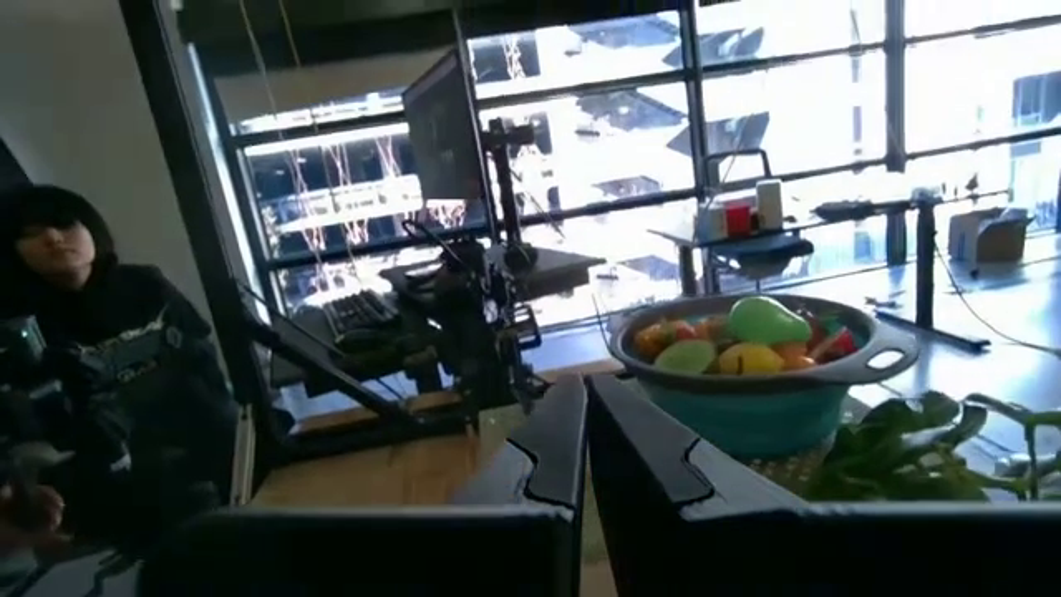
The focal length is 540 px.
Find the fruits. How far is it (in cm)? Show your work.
Position in the image: (750, 339)
Edges: (634, 335), (852, 335)
Apparent span = 852 - 634 = 218 px
True span ~ 16.4 cm
Depth = focal length * true span / apparent span = 540 * 16.4 / 218 = 40.6 cm
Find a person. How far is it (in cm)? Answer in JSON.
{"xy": [100, 398], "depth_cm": 77.3}
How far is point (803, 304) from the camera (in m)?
0.473
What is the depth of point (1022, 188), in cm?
412.1
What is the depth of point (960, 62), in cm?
398.7
